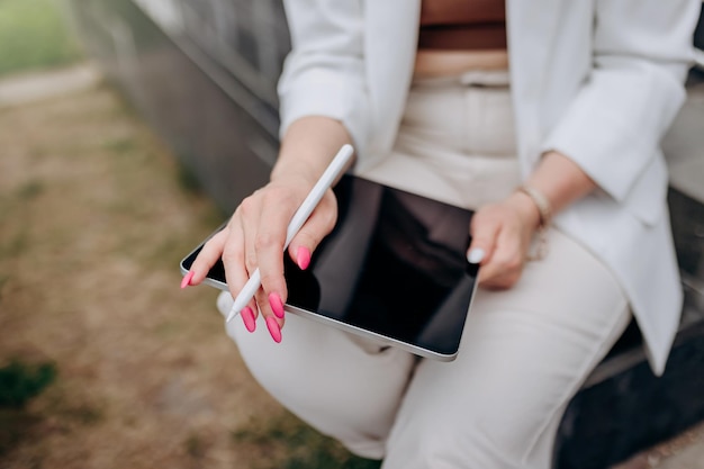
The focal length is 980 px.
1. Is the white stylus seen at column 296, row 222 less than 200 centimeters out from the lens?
Yep
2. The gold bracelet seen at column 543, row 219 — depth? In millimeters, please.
819
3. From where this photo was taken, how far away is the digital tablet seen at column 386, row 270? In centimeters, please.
75.7
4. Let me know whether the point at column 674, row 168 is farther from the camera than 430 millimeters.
Yep
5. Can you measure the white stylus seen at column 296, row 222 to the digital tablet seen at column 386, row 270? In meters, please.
0.079
